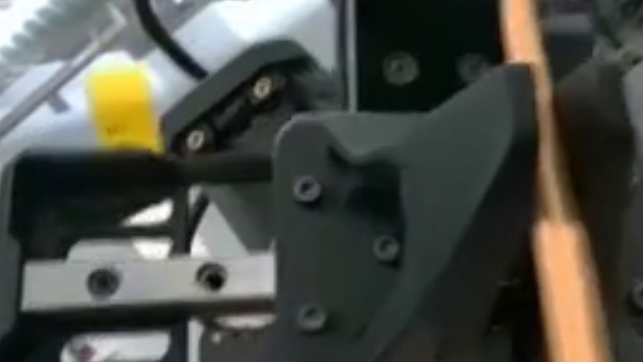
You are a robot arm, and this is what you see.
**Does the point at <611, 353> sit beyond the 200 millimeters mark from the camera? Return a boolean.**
False

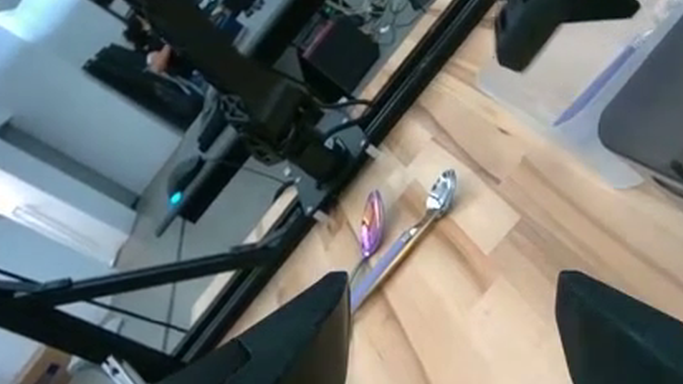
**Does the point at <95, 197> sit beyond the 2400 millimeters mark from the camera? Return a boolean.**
True

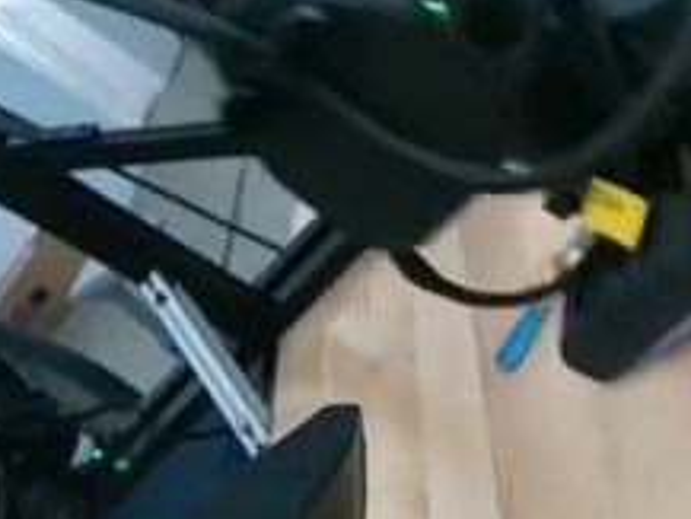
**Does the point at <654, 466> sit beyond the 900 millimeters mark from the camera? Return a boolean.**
False

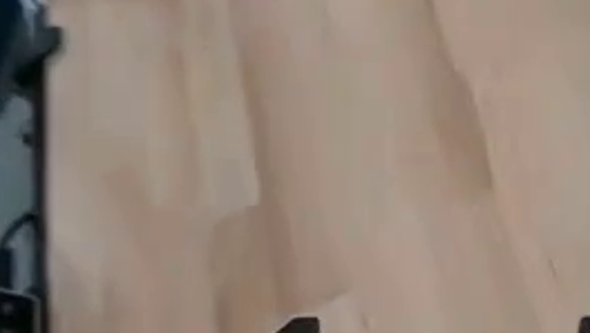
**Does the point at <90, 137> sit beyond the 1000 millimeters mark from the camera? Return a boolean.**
False

